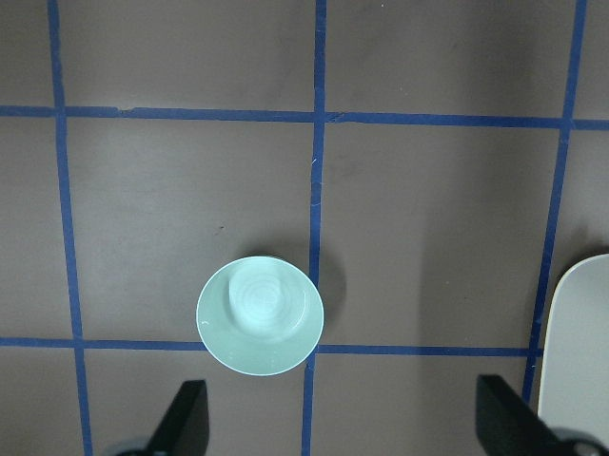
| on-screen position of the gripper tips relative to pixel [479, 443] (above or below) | above |
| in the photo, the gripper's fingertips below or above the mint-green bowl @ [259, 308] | below |
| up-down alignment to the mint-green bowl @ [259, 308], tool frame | down by 5 cm |
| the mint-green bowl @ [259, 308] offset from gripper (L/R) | left by 6 cm |
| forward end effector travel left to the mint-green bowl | 29 cm |
